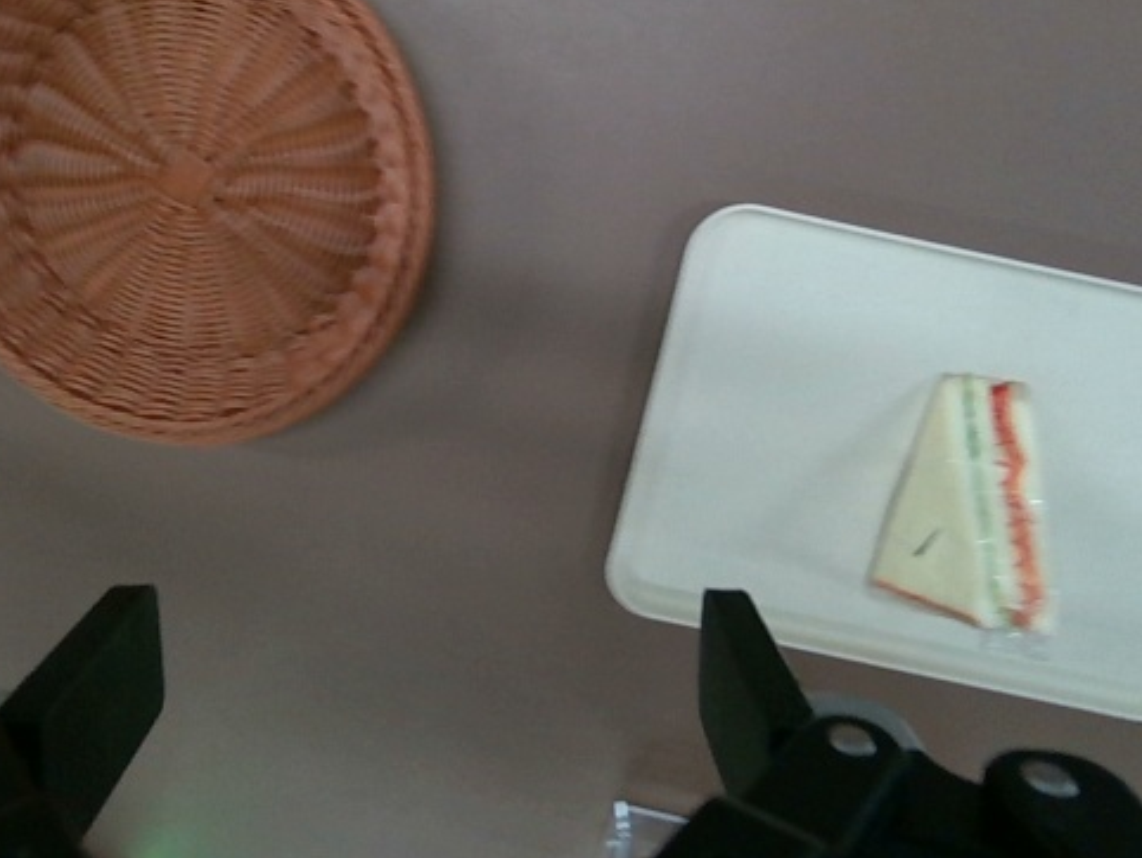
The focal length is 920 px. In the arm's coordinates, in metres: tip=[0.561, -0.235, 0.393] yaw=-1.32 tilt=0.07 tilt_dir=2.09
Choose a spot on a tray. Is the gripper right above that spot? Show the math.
Tray: pixel (785, 411)
Spot straight below the gripper: (528, 270)
Error right in the picture ≈ 0.156 m
Error up in the picture ≈ -0.085 m
Picture right, in the arm's axes = (cos(yaw), sin(yaw)) = (cos(-1.32), sin(-1.32)) = (0.248, -0.969)
Picture up, in the arm's axes = (-sin(yaw), cos(yaw)) = (0.969, 0.248)
Move = error right × picture right + error up × picture up = 0.156 × (0.248, -0.969) + (-0.085) × (0.969, 0.248) = (-0.044, -0.172) m
New position = tip + move = (0.561, -0.235) + (-0.044, -0.172) = (0.517, -0.407) m
Length of the move = √((-0.044)² + (-0.172)²) = 0.178 m
Lined up (within 0.02 m)? 0.178 ≥ 0.02, so no
